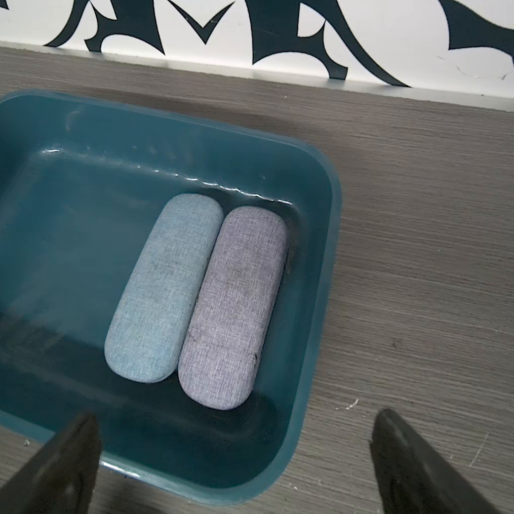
Side offset from my fingertips to the teal storage box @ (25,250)? Roughly is fine. Write numbers in words.
Answer:
Left: twenty-two centimetres.
Tell me how far the end effector's fingertips are from the light blue case @ (164,287). Roughly is fine. Write numbers in words.
Answer:
Nineteen centimetres.
what's the forward distance to the lavender case @ (232,308) from the fingertips along the gripper's pointing direction
Roughly is fine. Write numbers in words.
Answer:
Fifteen centimetres.
